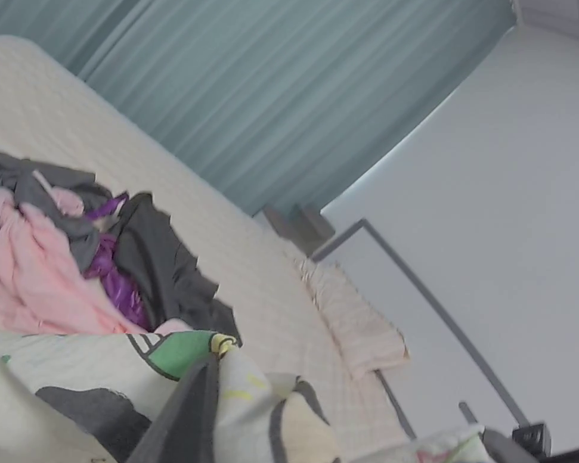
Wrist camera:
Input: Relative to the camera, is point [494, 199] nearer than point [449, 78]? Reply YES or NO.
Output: YES
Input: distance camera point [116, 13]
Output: ~99 centimeters
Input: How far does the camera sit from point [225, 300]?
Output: ~78 centimeters
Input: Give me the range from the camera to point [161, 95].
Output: ~131 centimeters
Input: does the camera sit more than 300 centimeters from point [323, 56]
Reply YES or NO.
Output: NO
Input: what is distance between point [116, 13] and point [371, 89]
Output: ~147 centimeters
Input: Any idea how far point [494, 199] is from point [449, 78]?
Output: ~98 centimeters
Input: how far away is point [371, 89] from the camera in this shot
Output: ~178 centimeters
